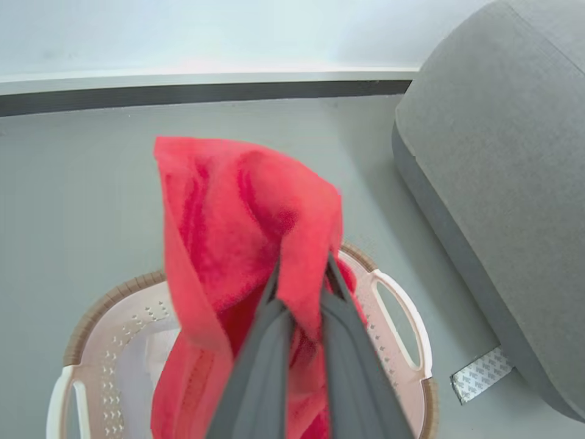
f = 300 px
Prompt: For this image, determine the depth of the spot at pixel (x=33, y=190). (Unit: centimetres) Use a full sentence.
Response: The distance between the lens and the spot at pixel (x=33, y=190) is 44.1 centimetres.

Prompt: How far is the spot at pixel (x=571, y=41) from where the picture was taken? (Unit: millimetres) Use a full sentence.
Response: Relative to the camera, the spot at pixel (x=571, y=41) sits at a depth of 318 millimetres.

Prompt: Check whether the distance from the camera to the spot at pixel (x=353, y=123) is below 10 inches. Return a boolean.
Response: False

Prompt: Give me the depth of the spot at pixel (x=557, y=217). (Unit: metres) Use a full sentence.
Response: The distance between the lens and the spot at pixel (x=557, y=217) is 0.317 metres.

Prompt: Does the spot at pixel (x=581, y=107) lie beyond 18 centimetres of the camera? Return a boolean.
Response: True

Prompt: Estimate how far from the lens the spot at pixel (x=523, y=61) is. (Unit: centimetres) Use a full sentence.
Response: The z-distance from the camera to the spot at pixel (x=523, y=61) is 34.0 centimetres.

